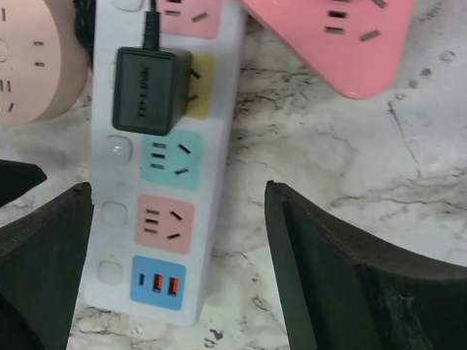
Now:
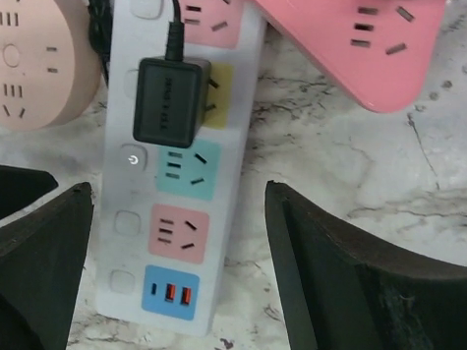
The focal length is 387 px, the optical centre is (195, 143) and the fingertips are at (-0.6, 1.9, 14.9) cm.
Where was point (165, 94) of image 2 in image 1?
[142, 83]
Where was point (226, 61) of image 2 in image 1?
[207, 51]
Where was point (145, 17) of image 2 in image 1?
[126, 9]
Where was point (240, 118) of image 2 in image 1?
[222, 108]
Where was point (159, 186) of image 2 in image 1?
[144, 176]
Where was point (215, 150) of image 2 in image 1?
[199, 141]
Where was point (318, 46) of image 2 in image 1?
[293, 34]
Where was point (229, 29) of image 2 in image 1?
[209, 19]
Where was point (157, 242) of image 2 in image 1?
[144, 232]
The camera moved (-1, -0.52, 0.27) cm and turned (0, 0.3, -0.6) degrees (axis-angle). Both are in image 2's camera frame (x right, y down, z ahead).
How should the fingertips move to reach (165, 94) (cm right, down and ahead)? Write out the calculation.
Same point in image 1: (142, 83)
Lens distortion: small
Without the rotation = (142, 83) rotated by (0, -0.3, 0.6) degrees = (141, 82)
Shift in x = 141 - 165 = -24 px
Pixels from centre = 141 - 195 = -54 px
Depth = (focal length * move right - pixels from centre * move ahead) / shift = (387 * (-1) - (-54) * 0.27) / (-24) = (-387 - (-14.58)) / (-24) = -372.42 / (-24) = 15.5 cm
Right of the camera = (x - centre x) * depth / focal length = (165 - 195) * 15.5 / 387 = -1.2 cm
Down from the camera = (y - centre y) * depth / focal length = (94 - 143) * 15.5 / 387 = -2.0 cm
Offset = (right, down, depth) - fingertips = (-1.2, -2.0, 15.5) - (-0.6, 1.9, 14.9) = (-0.6, -3.9, 0.6) cm
Between the fingers? no
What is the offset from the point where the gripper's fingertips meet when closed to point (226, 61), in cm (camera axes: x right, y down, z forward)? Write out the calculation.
Same point in image 1: (207, 51)
Lens distortion: small
Without the rotation = (207, 51) rotated by (0, -0.3, 0.6) degrees = (206, 51)
Shift in x = 206 - 226 = -20 px
Pixels from centre = 206 - 195 = 11 px
Depth = (focal length * move right - pixels from centre * move ahead) / shift = (387 * (-1) - 11 * 0.27) / (-20) = (-387 - 2.97) / (-20) = -389.97 / (-20) = 19.5 cm
Right of the camera = (x - centre x) * depth / focal length = (226 - 195) * 19.5 / 387 = 1.6 cm
Down from the camera = (y - centre y) * depth / focal length = (61 - 143) * 19.5 / 387 = -4.1 cm
Offset = (right, down, depth) - fingertips = (1.6, -4.1, 19.5) - (-0.6, 1.9, 14.9) = (2.2, -6.0, 4.6) cm
Between the fingers? no
